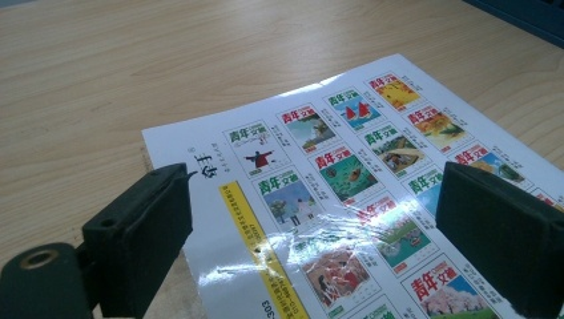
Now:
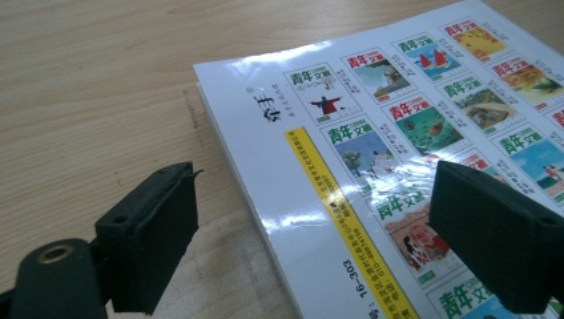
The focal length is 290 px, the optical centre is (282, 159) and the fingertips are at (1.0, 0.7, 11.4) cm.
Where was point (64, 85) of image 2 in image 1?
[32, 148]
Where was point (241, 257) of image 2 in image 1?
[183, 301]
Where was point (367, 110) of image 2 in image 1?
[295, 162]
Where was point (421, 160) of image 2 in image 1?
[339, 205]
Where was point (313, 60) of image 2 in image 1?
[251, 118]
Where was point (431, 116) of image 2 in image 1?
[352, 163]
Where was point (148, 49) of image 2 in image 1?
[111, 110]
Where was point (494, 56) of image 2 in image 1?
[409, 106]
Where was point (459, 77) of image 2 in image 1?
[378, 126]
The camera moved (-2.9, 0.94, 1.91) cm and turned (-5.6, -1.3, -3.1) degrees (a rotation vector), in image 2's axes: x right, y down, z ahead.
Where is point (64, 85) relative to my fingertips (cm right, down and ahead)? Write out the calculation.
Same point in image 1: (32, 148)
Lens distortion: small
Without the rotation = (32, 148) rotated by (5.6, 1.3, 3.1) degrees = (42, 107)
Shift in x = 42 - 64 = -22 px
Pixels from centre = 42 - 282 = -240 px
Depth = (focal length * move right - pixels from centre * move ahead) / shift = (290 * (-2.9) - (-240) * 1.91) / (-22) = (-841 - (-458.4)) / (-22) = -382.6 / (-22) = 17.4 cm
Right of the camera = (x - centre x) * depth / focal length = (64 - 282) * 17.4 / 290 = -13.1 cm
Down from the camera = (y - centre y) * depth / focal length = (85 - 159) * 17.4 / 290 = -4.4 cm
From the fingertips = (right, down, depth) - fingertips = (-13.1, -4.4, 17.4) - (1.0, 0.7, 11.4) = (-14.1, -5.1, 6.0) cm
Would the fingertips close on that exact spot? no
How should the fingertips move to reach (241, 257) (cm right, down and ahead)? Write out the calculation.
Same point in image 1: (183, 301)
Lens distortion: small
Without the rotation = (183, 301) rotated by (5.6, 1.3, 3.1) degrees = (188, 261)
Shift in x = 188 - 241 = -53 px
Pixels from centre = 188 - 282 = -94 px
Depth = (focal length * move right - pixels from centre * move ahead) / shift = (290 * (-2.9) - (-94) * 1.91) / (-53) = (-841 - (-179.54)) / (-53) = -661.46 / (-53) = 12.5 cm
Right of the camera = (x - centre x) * depth / focal length = (241 - 282) * 12.5 / 290 = -1.8 cm
Down from the camera = (y - centre y) * depth / focal length = (257 - 159) * 12.5 / 290 = 4.2 cm
From the fingertips = (right, down, depth) - fingertips = (-1.8, 4.2, 12.5) - (1.0, 0.7, 11.4) = (-2.8, 3.5, 1.1) cm
Would the fingertips close on that exact spot? no
